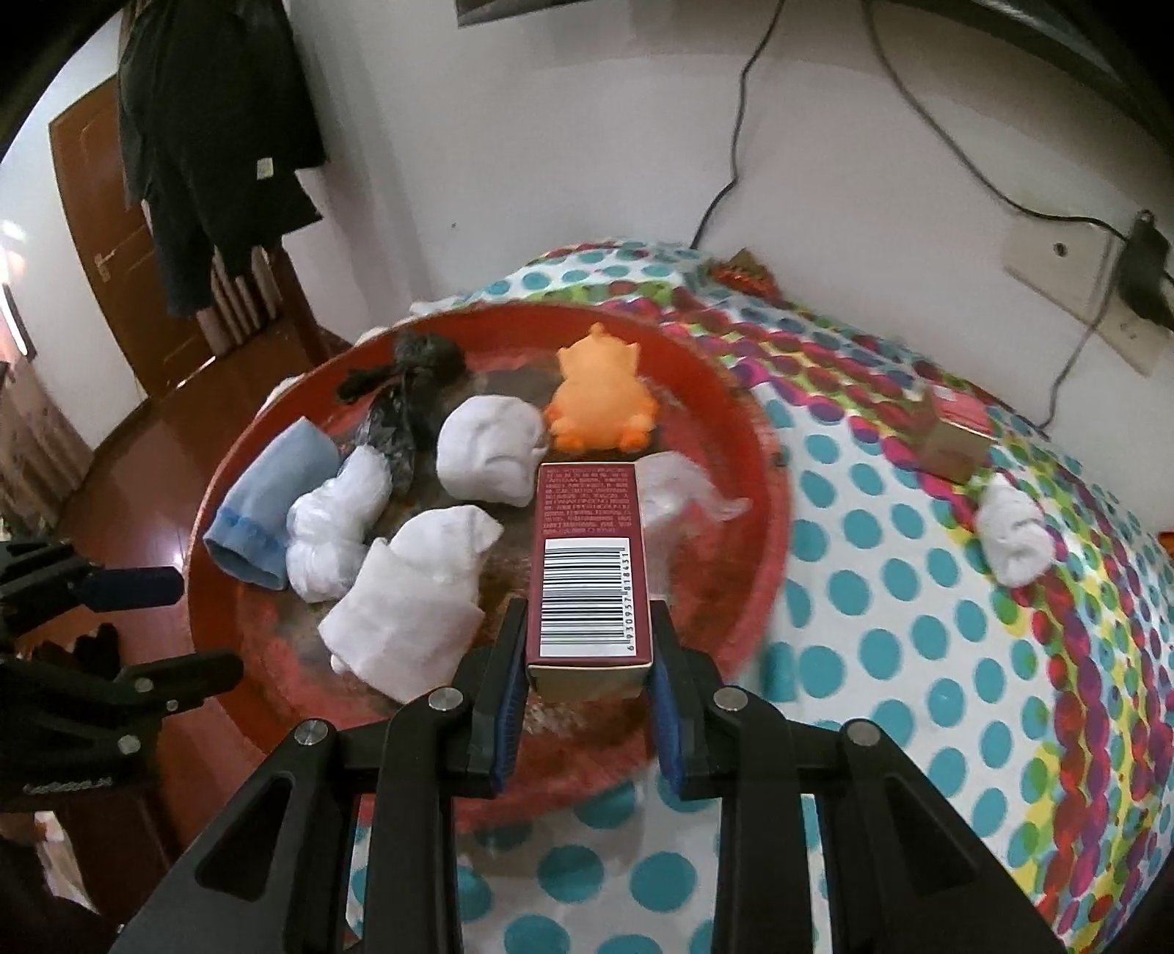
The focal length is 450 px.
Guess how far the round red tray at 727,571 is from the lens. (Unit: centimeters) 19.1 centimeters
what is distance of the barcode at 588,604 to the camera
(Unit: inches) 4.0 inches
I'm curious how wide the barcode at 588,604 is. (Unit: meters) 0.021 meters
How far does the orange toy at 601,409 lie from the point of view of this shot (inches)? 8.8 inches
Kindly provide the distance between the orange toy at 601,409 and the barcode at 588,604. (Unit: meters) 0.140 meters
